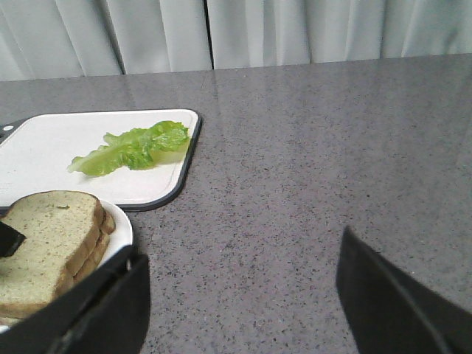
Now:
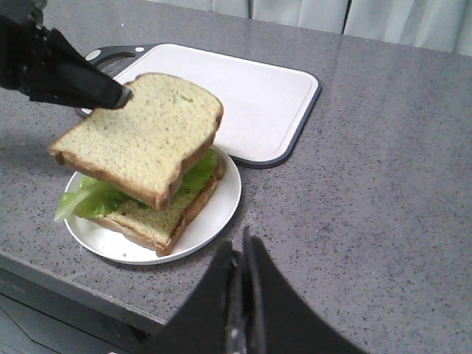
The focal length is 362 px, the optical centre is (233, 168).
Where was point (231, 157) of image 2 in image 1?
[121, 206]
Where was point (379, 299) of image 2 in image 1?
[290, 296]
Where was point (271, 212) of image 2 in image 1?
[172, 248]
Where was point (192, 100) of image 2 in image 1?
moved
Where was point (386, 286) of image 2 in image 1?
[294, 282]
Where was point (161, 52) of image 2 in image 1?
[33, 124]
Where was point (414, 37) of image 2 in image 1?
[275, 58]
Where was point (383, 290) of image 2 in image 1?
[293, 286]
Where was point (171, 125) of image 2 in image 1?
moved
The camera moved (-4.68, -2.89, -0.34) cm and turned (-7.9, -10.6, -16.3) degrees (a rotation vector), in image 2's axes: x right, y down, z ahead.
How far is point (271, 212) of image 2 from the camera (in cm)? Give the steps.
In image 1: (172, 248)
Lens distortion: small
Corrected for the turn = (172, 248) rotated by (7.9, 10.6, 16.3) degrees = (227, 186)
Shift in x = 227 − 271 = -44 px
Pixels from centre = 227 − 233 = -6 px
Depth = (focal length × move right − pixels from centre × move ahead) / shift = (362 × (-4.68) − (-6) × (-0.34)) / (-44) = (-1694.16 − 2.04) / (-44) = -1696.2 / (-44) = 38.6 cm
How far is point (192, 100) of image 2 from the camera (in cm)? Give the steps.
In image 1: it moved, so can't triangulate
Estimated depth ≈ 36.0 cm
